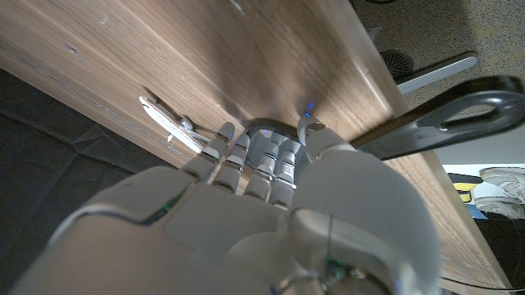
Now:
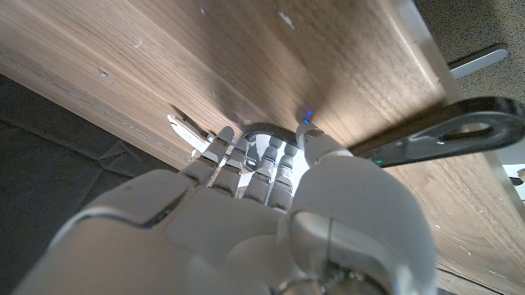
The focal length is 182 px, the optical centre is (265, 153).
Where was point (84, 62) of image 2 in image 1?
[50, 36]
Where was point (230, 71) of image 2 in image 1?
[195, 55]
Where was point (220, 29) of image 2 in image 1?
[181, 11]
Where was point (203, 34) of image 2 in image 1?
[166, 15]
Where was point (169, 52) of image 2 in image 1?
[136, 31]
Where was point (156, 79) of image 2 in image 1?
[125, 59]
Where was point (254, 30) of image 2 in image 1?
[212, 15]
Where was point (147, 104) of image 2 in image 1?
[119, 84]
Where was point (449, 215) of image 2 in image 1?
hidden
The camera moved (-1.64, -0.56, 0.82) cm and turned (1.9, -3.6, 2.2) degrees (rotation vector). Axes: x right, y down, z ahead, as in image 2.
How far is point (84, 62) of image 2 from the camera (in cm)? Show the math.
In image 1: (50, 36)
Lens distortion: small, but non-square pixels can throw off triangulation
Depth by eye ≈ 15.8 cm
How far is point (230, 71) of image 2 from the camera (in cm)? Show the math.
In image 1: (195, 55)
Lens distortion: small, but non-square pixels can throw off triangulation
Depth by eye ≈ 10.3 cm
